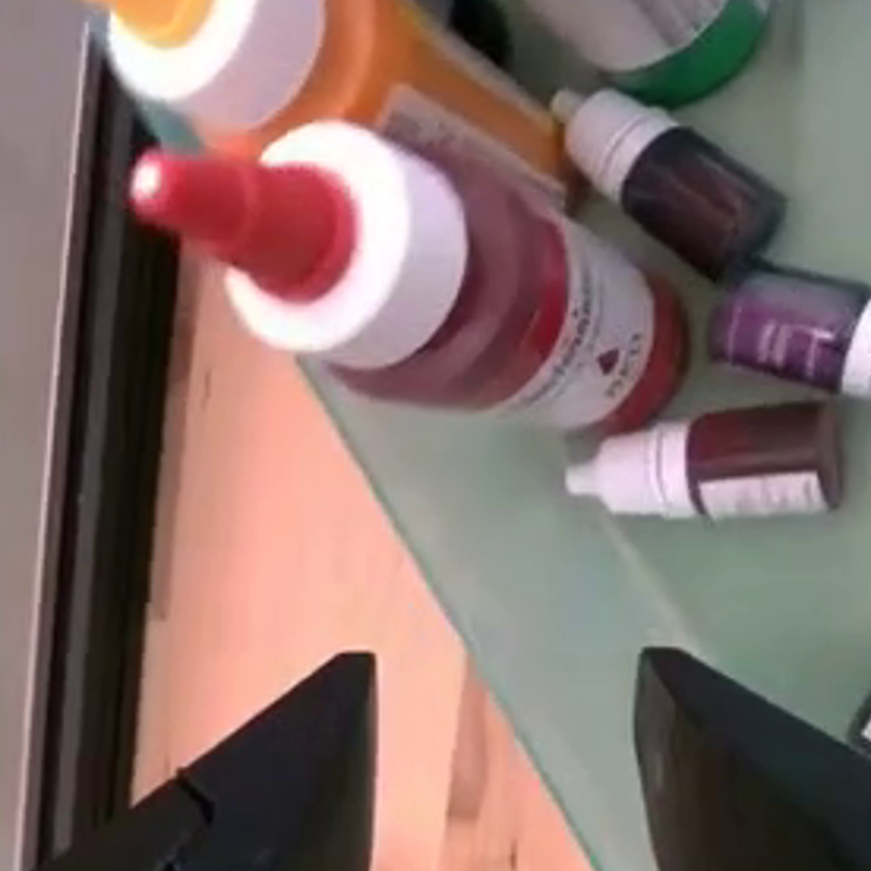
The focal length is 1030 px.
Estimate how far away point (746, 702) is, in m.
0.090
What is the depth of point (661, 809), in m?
0.096
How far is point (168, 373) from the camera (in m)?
0.263
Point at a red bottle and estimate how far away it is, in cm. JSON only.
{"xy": [408, 276], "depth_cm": 11.7}
